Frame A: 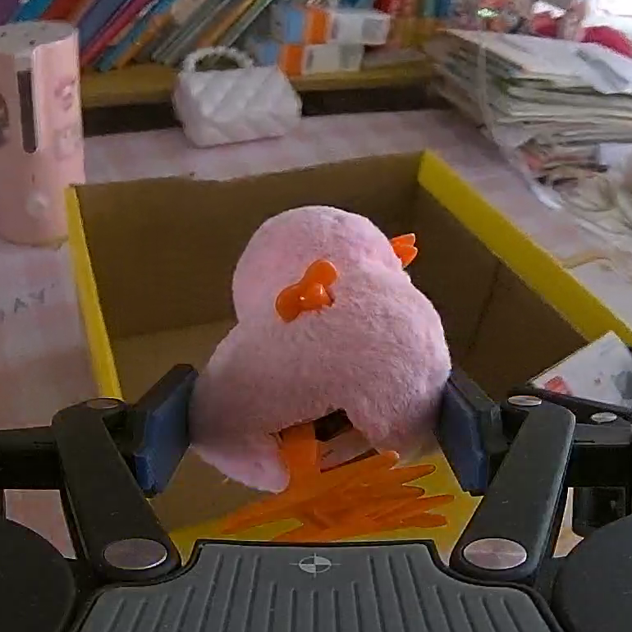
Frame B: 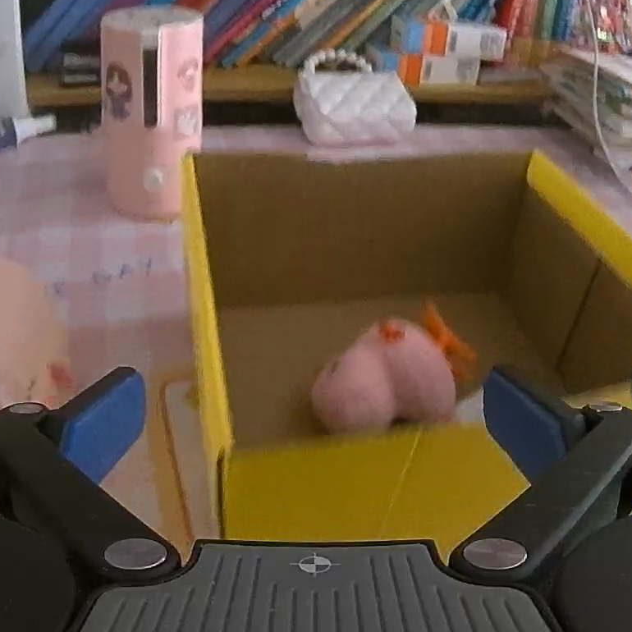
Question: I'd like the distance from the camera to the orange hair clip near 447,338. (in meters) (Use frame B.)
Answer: 0.341 m.

